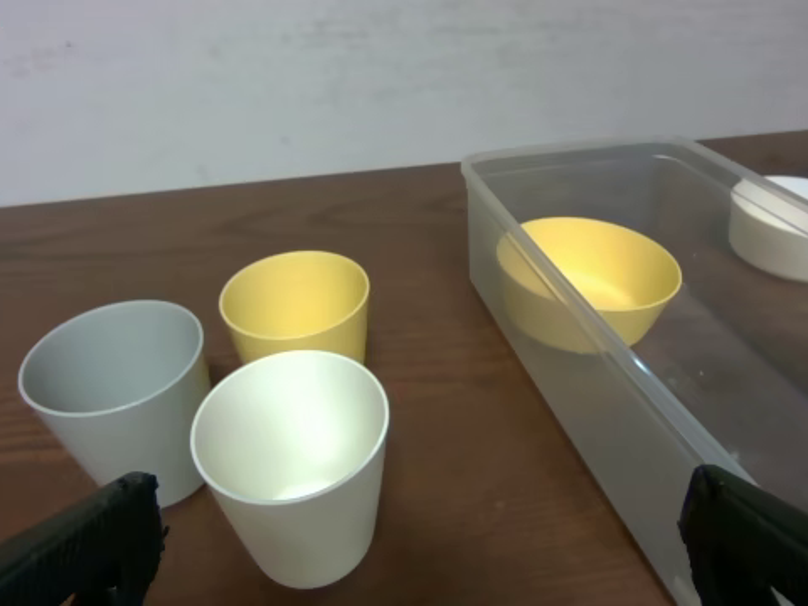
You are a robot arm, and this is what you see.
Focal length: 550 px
camera to the container at (775,386) distance pls
Use millimeters.
~338 millimeters
Is the yellow bowl at (615,263) positioned less than 200 millimeters from the arm's fingertips? (Y/N)
N
Along the gripper's forward direction, how far do the fingertips have left to the yellow cup at (297,295) (millimeters)?
~215 millimeters
